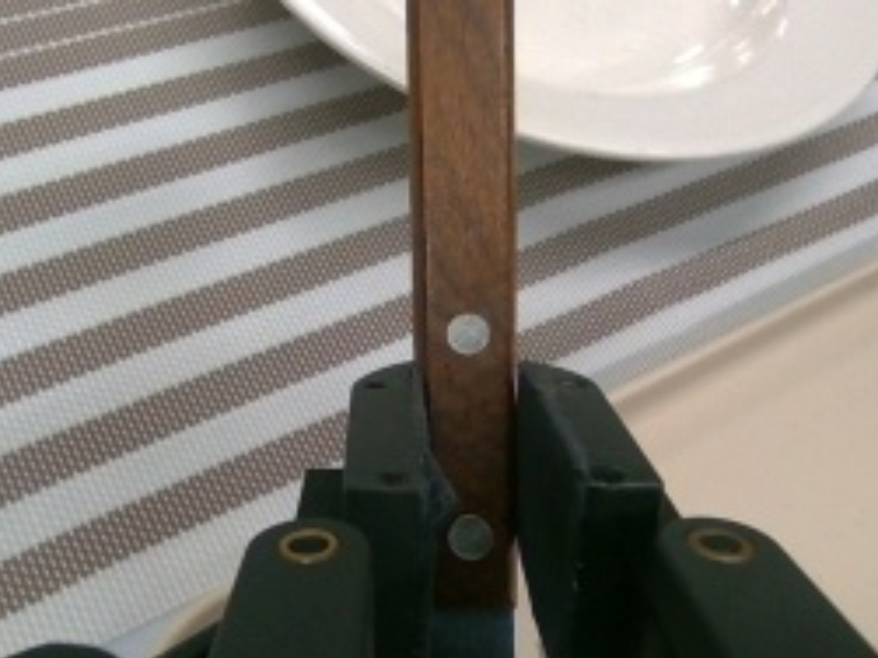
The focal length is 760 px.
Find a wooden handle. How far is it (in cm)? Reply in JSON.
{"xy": [459, 64], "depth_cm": 9.5}
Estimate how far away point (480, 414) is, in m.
0.098
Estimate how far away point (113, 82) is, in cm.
21.5
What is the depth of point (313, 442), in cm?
18.3
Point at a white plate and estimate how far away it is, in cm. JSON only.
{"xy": [655, 78], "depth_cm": 22.9}
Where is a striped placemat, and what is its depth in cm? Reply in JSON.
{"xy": [89, 183], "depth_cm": 20.1}
